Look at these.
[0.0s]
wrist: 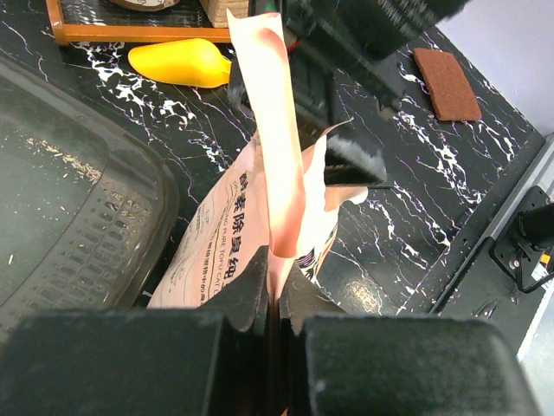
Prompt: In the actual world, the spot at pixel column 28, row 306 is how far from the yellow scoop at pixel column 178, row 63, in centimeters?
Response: roughly 31.3cm

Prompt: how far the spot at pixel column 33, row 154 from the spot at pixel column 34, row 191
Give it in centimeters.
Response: roughly 4.2cm

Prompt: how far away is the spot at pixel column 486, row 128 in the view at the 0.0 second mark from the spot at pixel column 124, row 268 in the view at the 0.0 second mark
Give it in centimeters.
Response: roughly 64.9cm

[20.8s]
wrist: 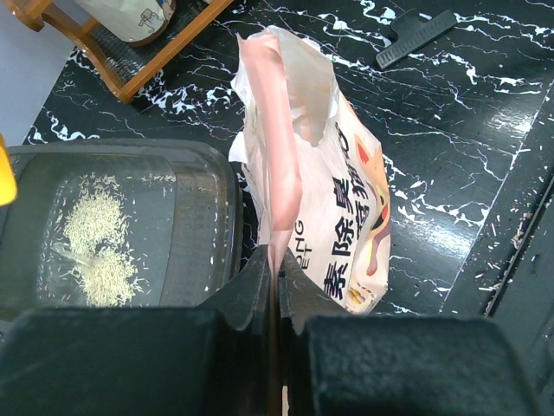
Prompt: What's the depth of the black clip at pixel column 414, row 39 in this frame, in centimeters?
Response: roughly 40.4cm

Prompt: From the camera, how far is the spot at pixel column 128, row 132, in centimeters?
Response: roughly 52.4cm

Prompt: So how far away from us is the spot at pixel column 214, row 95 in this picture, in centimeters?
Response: roughly 48.7cm

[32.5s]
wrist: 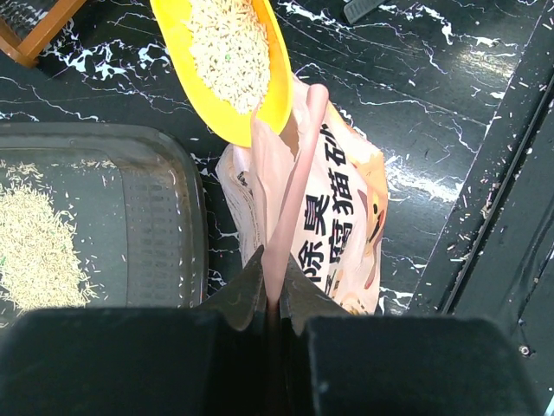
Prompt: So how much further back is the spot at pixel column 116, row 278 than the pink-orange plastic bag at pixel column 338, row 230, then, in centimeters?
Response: roughly 19.0cm

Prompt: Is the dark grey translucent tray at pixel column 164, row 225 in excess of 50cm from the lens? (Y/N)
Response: N

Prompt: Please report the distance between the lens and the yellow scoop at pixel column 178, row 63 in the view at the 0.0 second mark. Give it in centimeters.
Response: roughly 41.8cm

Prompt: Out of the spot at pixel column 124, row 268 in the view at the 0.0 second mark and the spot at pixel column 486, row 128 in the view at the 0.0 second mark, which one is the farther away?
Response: the spot at pixel column 486, row 128 in the view at the 0.0 second mark

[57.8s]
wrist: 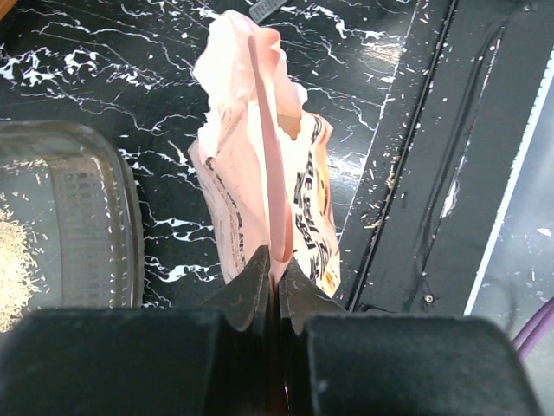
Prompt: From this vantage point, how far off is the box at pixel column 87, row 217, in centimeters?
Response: roughly 33.3cm

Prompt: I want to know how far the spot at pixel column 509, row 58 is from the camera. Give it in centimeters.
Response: roughly 38.7cm

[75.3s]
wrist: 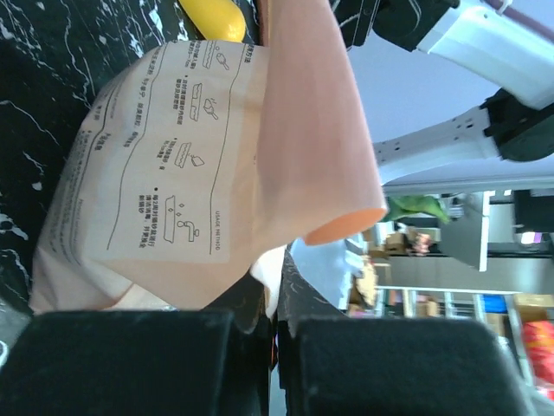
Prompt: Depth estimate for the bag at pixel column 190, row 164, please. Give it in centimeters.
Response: roughly 19.1cm

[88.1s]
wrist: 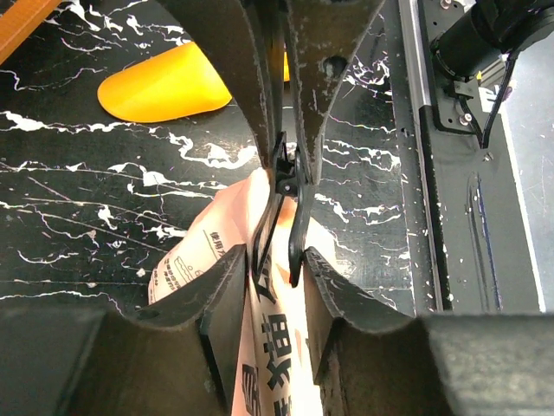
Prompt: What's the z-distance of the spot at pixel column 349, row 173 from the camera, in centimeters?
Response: roughly 35.2cm

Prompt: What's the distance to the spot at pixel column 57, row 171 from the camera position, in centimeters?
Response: roughly 27.1cm

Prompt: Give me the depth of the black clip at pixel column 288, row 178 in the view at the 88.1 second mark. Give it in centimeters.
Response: roughly 15.2cm

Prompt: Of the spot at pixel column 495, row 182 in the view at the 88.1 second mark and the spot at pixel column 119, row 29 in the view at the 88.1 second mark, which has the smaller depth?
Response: the spot at pixel column 119, row 29 in the view at the 88.1 second mark

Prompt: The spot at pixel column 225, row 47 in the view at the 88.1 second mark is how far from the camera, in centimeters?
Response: roughly 9.3cm

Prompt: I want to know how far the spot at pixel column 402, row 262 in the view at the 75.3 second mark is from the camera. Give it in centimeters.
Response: roughly 394.8cm

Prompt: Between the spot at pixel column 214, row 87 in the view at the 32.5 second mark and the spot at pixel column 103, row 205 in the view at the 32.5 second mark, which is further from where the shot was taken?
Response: the spot at pixel column 103, row 205 in the view at the 32.5 second mark

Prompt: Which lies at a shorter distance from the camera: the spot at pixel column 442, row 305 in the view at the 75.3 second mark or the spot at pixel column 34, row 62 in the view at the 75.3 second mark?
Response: the spot at pixel column 34, row 62 in the view at the 75.3 second mark

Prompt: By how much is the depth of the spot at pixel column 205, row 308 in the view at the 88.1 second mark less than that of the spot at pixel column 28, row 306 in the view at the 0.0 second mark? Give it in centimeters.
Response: 15.9cm

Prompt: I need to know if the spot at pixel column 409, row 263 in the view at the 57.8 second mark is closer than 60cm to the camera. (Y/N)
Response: Y

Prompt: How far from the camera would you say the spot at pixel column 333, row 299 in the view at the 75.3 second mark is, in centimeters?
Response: roughly 90.1cm

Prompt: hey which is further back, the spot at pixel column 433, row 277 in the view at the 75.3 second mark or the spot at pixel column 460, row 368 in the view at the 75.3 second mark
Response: the spot at pixel column 433, row 277 in the view at the 75.3 second mark

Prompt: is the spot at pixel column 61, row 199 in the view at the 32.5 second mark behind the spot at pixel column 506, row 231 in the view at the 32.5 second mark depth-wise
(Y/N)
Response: Y

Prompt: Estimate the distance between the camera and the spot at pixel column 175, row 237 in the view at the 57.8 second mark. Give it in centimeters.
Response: roughly 41.3cm

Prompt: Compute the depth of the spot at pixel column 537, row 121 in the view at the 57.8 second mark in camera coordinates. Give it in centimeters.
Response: roughly 38.6cm

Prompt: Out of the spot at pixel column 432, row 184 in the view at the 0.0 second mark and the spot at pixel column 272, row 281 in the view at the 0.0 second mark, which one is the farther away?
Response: the spot at pixel column 432, row 184 in the view at the 0.0 second mark

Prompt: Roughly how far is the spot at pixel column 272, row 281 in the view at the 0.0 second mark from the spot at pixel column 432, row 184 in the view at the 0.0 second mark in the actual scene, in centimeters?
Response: roughly 49.1cm

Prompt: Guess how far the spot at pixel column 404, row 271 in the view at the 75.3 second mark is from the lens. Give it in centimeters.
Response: roughly 396.7cm

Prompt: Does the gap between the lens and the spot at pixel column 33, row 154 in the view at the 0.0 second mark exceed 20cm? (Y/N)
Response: Y

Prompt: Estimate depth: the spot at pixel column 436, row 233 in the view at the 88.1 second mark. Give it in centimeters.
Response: roughly 37.2cm

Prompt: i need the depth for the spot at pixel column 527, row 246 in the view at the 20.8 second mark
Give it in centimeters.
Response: roughly 33.8cm

